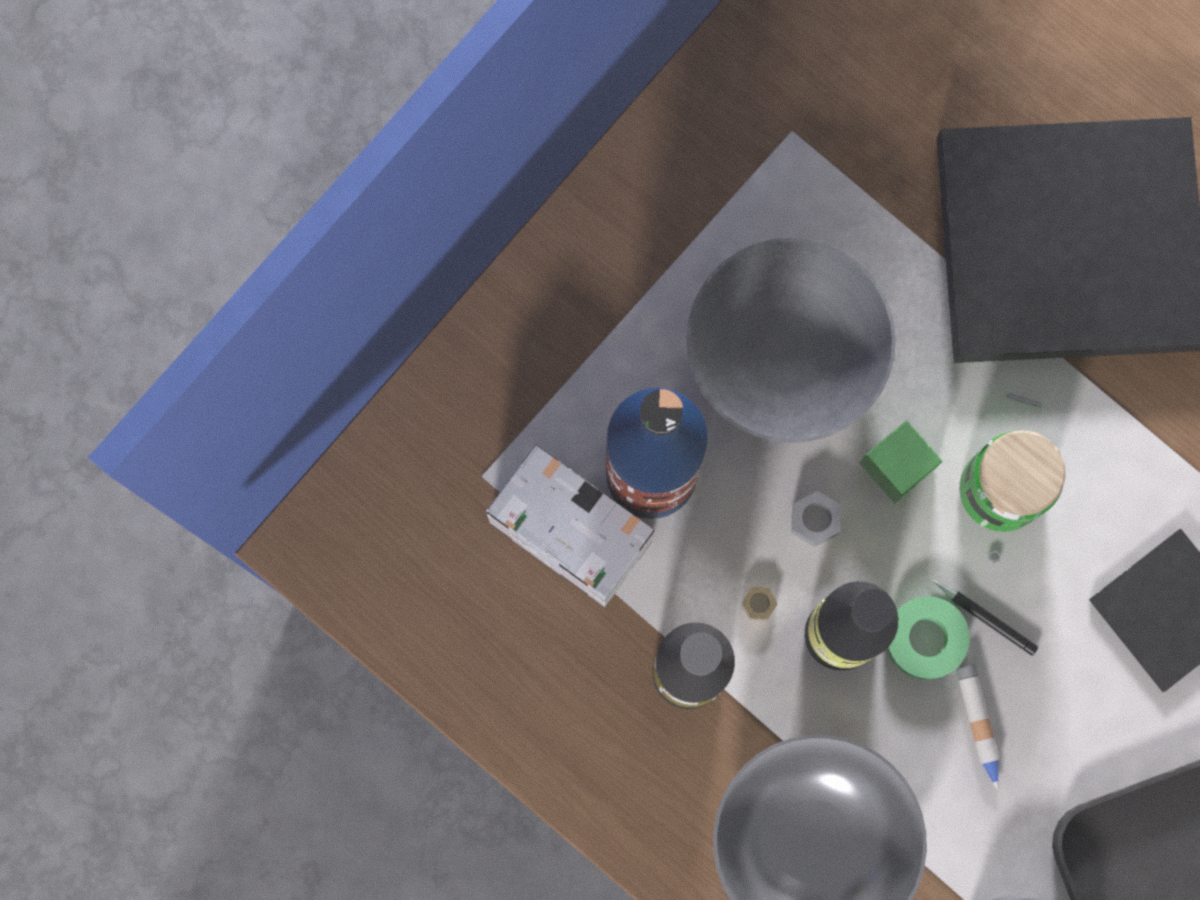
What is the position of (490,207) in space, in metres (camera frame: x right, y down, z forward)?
(-0.096, -0.212, 1.974)

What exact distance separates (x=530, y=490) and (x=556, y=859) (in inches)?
36.07

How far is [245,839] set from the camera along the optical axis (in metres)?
2.61

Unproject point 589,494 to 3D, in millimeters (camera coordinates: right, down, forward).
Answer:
(-8, 35, 1800)

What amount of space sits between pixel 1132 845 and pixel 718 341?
1.746 ft

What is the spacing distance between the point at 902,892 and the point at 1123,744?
227 mm

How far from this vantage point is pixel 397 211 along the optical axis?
1723mm

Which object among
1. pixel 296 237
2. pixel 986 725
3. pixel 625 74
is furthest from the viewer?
pixel 625 74

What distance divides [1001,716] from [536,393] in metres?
0.47

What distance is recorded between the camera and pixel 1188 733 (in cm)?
185.1

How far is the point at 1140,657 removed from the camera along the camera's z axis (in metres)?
1.85

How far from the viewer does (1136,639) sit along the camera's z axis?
1.85 metres

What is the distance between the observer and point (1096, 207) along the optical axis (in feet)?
6.21

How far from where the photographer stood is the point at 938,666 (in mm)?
1840

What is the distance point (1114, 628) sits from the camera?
6.088ft

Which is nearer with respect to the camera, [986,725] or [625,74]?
[986,725]

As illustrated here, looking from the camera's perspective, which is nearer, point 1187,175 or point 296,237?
point 296,237
